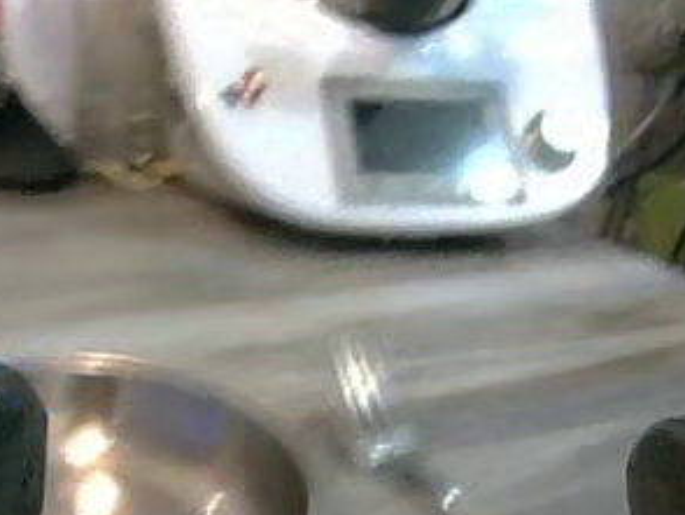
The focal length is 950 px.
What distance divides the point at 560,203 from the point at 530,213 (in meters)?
0.024

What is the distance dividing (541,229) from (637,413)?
295 millimetres

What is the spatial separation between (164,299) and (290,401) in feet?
0.430

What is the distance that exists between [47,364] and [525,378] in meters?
0.204

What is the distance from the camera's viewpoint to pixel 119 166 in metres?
0.713

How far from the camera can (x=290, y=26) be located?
595 millimetres

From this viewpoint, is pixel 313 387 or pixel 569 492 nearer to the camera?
pixel 569 492

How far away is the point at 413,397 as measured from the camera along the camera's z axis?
0.373 meters

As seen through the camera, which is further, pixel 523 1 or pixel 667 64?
pixel 667 64

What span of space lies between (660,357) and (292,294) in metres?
0.182

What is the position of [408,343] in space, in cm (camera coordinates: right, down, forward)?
(2.9, 4.0, 42.9)

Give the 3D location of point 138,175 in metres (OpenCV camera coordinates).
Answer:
(-0.152, -0.059, 0.699)

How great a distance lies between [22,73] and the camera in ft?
2.214

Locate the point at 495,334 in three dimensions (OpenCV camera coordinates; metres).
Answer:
(0.072, 0.037, 0.454)

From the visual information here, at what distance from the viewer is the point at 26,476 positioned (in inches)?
3.67

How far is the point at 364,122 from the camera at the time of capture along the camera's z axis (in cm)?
58.1

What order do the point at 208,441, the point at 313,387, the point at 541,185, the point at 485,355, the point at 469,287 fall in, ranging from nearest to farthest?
the point at 208,441 → the point at 313,387 → the point at 485,355 → the point at 469,287 → the point at 541,185

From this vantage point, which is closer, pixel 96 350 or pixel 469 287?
pixel 96 350

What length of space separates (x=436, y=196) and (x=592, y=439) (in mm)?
247

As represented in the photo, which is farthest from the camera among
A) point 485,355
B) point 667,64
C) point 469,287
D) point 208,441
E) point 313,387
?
point 667,64

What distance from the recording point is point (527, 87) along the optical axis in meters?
0.633

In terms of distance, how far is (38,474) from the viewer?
0.099 m

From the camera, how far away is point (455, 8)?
646 millimetres
